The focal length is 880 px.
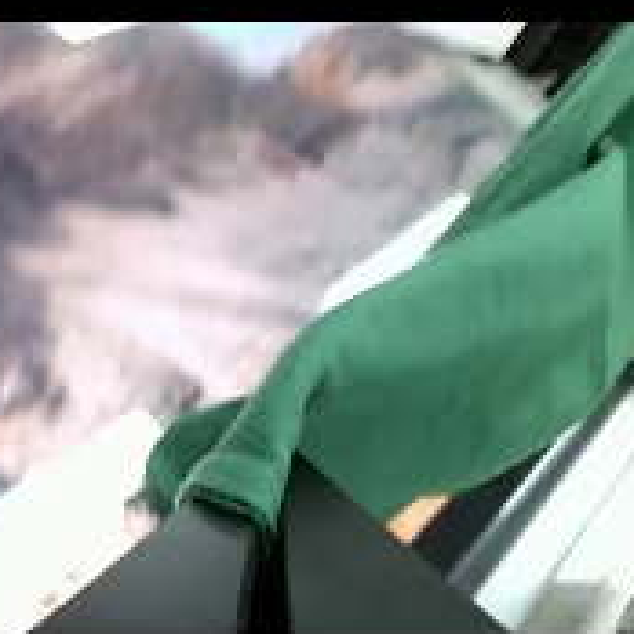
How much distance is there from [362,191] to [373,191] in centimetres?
1.4

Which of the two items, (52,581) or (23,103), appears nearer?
(52,581)

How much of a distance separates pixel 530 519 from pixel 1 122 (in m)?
0.610

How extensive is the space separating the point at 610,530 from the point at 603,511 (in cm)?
1.7

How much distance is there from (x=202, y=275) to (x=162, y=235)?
5.6cm

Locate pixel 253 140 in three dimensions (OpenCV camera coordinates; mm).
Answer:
(-68, -189, 937)

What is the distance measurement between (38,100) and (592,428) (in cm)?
64.0

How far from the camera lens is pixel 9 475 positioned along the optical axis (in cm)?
61.0

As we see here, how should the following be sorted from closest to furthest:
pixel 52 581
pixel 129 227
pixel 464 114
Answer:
1. pixel 52 581
2. pixel 129 227
3. pixel 464 114

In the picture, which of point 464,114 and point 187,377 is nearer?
point 187,377

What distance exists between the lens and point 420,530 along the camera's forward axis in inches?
29.32

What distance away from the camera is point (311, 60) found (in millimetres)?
1067

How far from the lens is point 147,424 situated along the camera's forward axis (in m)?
0.681

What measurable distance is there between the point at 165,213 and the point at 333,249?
0.174m

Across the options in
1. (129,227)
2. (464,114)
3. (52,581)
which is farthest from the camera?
(464,114)

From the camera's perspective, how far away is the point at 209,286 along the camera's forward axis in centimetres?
79.3

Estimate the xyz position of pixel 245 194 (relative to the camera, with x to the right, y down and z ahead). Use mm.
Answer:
(-72, -123, 886)

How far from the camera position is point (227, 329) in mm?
771

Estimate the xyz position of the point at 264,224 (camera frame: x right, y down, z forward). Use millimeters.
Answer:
(-52, -92, 869)

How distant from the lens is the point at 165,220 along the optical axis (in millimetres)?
823

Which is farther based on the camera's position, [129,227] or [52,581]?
[129,227]

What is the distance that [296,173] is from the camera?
93.3cm

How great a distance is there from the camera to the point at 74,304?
2.382 feet
